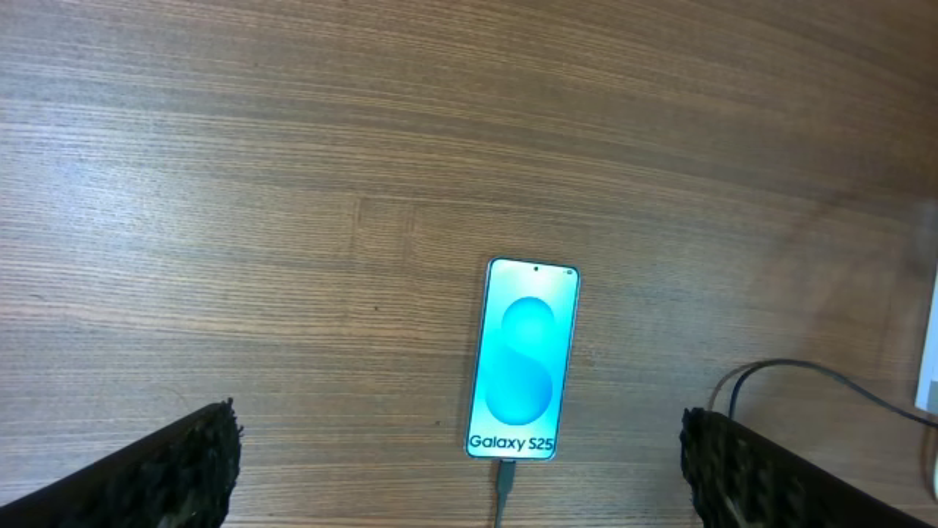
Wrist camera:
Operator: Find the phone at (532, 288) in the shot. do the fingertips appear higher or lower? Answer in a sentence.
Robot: The fingertips are lower in the shot.
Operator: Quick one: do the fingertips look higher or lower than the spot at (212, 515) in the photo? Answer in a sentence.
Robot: The fingertips are higher in the photo.
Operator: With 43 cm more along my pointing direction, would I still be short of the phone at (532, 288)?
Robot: No.
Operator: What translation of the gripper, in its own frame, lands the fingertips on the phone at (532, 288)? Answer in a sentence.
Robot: Move 4.5 cm right, 9.4 cm down and 23.1 cm forward.
